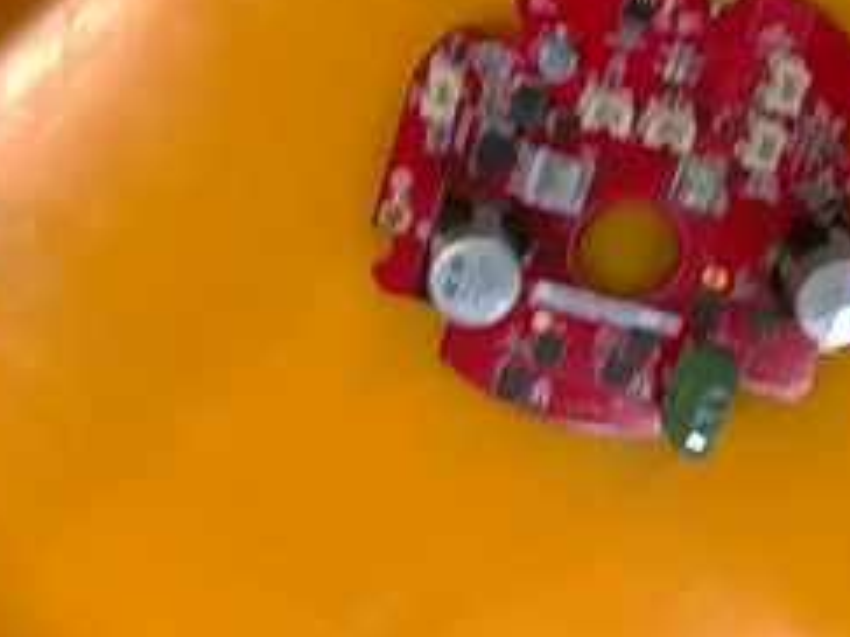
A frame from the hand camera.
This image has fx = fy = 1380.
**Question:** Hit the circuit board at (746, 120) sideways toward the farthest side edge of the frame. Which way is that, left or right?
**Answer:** Left

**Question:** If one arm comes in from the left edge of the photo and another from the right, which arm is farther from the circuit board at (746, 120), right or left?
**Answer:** Left

